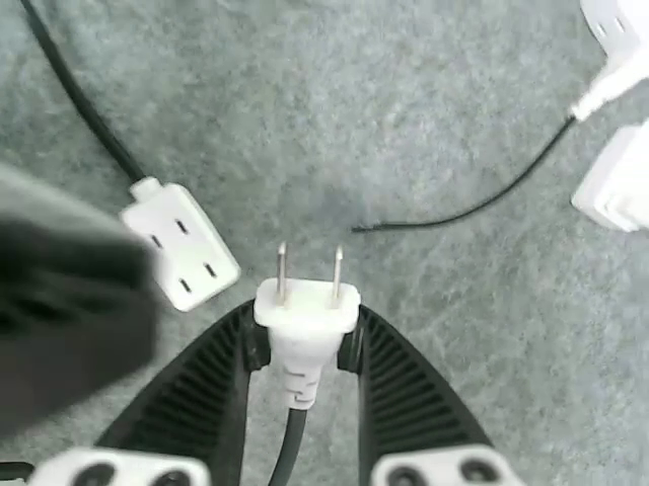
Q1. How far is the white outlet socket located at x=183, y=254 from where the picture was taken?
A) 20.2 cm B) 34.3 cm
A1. A) 20.2 cm

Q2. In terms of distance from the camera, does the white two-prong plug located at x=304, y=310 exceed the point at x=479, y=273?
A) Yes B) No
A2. B) No

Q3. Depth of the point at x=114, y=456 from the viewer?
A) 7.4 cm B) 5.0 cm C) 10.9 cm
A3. A) 7.4 cm

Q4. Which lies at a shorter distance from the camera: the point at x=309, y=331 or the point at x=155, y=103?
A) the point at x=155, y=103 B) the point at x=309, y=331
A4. B) the point at x=309, y=331

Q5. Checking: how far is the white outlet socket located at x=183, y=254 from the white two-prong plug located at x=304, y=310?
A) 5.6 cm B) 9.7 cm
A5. B) 9.7 cm

